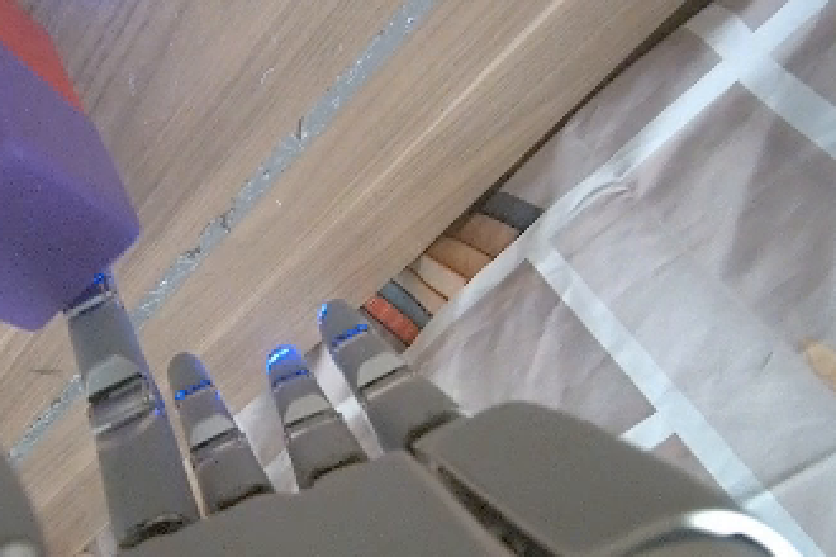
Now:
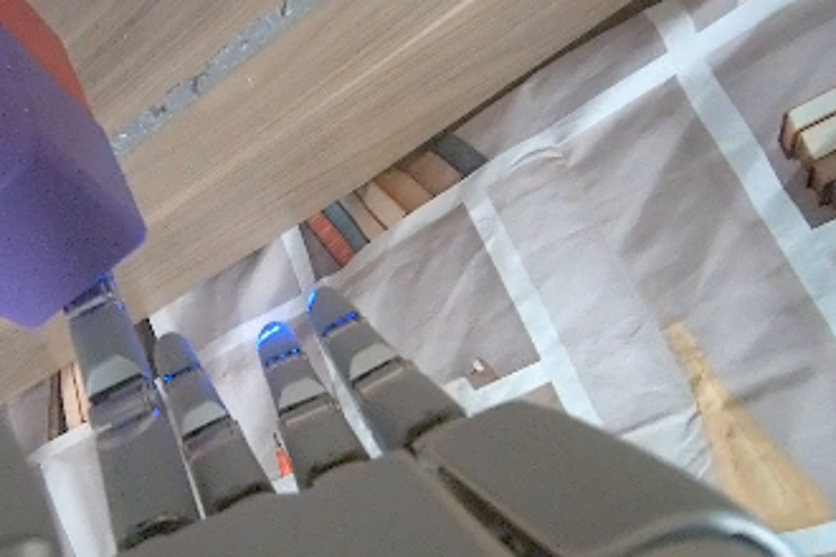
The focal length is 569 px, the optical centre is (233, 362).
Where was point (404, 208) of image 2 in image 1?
[463, 276]
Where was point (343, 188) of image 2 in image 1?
[395, 267]
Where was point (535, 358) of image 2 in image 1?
[650, 410]
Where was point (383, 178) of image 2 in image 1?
[434, 249]
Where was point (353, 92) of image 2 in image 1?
[386, 182]
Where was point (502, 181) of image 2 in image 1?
[566, 227]
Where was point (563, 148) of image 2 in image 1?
[627, 180]
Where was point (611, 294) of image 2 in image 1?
[724, 324]
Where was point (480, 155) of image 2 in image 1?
[534, 207]
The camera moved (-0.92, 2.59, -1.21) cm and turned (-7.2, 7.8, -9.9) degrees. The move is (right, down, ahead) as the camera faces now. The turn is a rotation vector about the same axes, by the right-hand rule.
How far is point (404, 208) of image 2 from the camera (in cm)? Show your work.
Same point in image 1: (463, 276)
Lens distortion: small, but non-square pixels can throw off triangulation
Estimated depth ≈ 49.7 cm
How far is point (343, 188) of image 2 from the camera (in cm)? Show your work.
Same point in image 1: (395, 267)
Lens distortion: small, but non-square pixels can throw off triangulation
Estimated depth ≈ 51.8 cm
